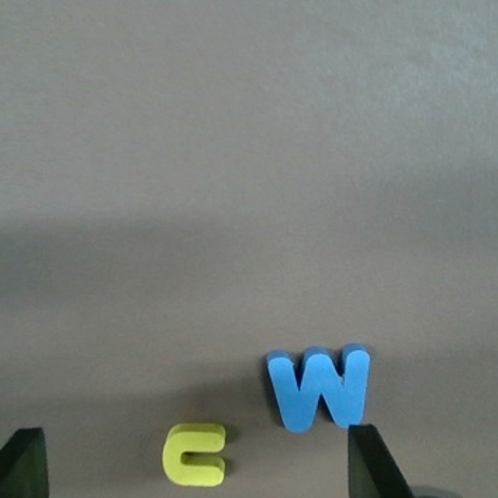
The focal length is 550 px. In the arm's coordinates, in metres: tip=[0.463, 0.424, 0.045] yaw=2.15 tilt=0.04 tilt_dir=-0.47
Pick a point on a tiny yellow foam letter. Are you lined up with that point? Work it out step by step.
Tiny yellow foam letter: at (194, 453)
Going straight down, the gripper lands at: (209, 372)
Gap right in the picture: about -0.007 m
Gap up in the picture: about -0.034 m
Picture right, in the arm's axes = (cos(yaw), sin(yaw)) = (cos(2.15), sin(2.15)) = (-0.547, 0.837)
Picture up, in the arm's axes = (-sin(yaw), cos(yaw)) = (-0.837, -0.547)
Move = gap right * picture right + gap up * picture up = -0.007 * (-0.547, 0.837) + (-0.034) * (-0.837, -0.547) = (0.032, 0.013) m
Target = tip + move = (0.463, 0.424) + (0.032, 0.013) = (0.495, 0.437) m
Length of the move = sqrt(0.032^2 + 0.013^2) = 0.035 m
Lined up (within 0.02 m)? 0.035 >= 0.02, so no
